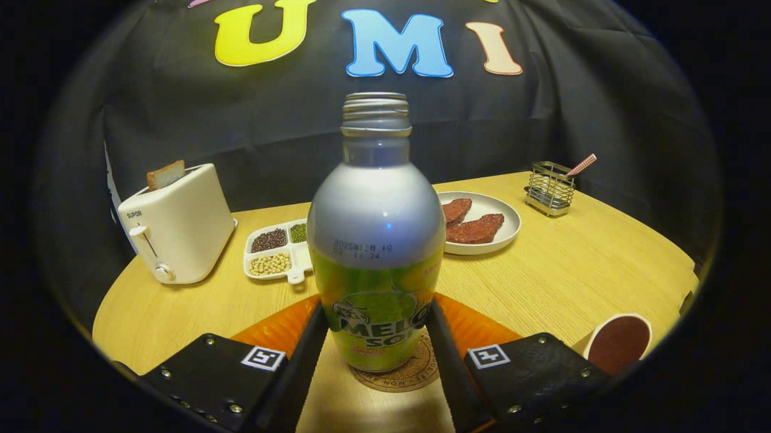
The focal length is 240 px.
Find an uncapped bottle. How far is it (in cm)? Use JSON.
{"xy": [376, 237], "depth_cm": 8.2}
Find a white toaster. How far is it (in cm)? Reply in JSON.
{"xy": [179, 228], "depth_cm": 21.5}
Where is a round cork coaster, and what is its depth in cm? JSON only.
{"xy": [414, 375], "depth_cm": 14.8}
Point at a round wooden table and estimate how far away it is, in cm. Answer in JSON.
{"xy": [571, 273], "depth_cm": 23.0}
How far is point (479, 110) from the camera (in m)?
0.65
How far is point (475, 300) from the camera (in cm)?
22.8
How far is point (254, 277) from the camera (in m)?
0.26
